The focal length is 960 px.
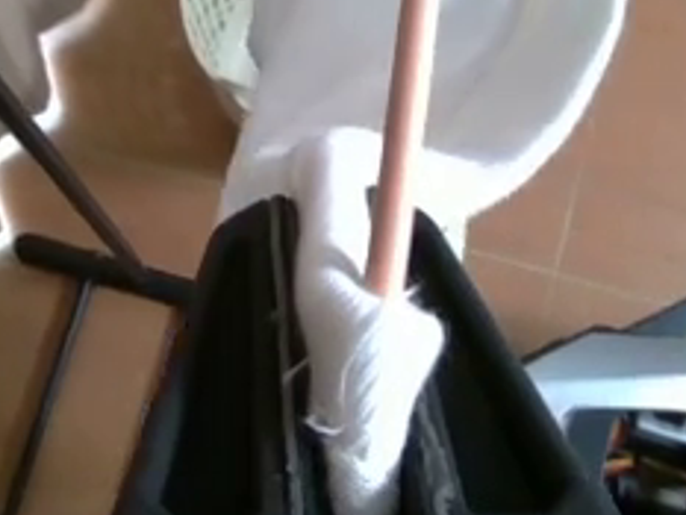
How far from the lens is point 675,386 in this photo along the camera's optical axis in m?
1.065

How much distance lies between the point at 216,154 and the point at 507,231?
0.422 m

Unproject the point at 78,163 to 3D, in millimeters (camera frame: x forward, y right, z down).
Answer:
(1343, -381, -136)

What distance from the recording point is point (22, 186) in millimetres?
1373

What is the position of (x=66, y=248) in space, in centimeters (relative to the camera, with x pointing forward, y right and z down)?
(133.4, -39.6, -1.3)

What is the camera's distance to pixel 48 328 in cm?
132.5

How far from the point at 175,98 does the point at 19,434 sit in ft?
1.719

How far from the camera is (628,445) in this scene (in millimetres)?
1157

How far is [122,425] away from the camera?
50.38 inches

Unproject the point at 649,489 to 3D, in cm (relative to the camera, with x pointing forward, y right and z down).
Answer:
(112.3, 34.8, 26.7)

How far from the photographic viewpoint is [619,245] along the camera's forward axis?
53.34 inches

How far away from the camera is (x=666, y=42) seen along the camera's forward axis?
143.5cm

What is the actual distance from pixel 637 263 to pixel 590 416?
1.173 feet

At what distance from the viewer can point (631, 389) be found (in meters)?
1.061

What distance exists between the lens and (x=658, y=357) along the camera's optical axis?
1071mm
